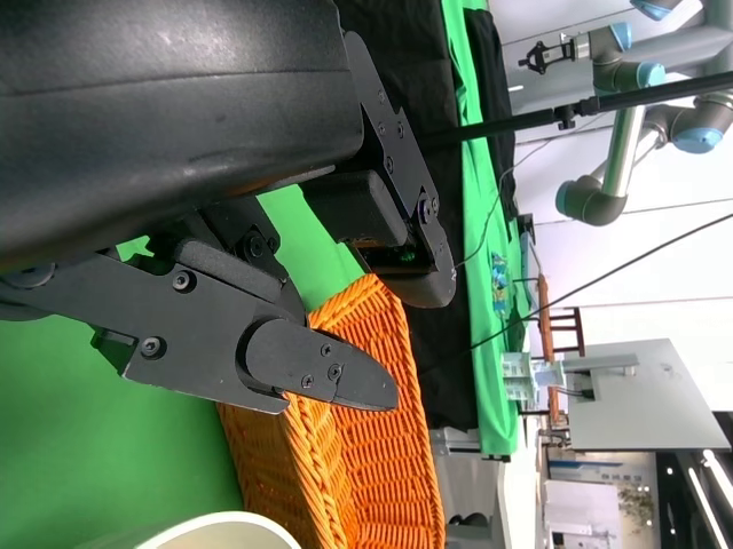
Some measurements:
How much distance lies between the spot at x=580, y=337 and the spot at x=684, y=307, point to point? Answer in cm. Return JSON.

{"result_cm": 103}

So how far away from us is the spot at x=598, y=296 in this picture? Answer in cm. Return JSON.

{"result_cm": 193}

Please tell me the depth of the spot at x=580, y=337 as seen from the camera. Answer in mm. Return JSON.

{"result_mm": 1122}

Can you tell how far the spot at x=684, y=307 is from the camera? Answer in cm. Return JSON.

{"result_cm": 182}

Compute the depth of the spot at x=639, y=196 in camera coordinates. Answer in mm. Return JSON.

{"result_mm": 1794}

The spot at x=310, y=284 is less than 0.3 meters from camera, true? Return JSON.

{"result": false}

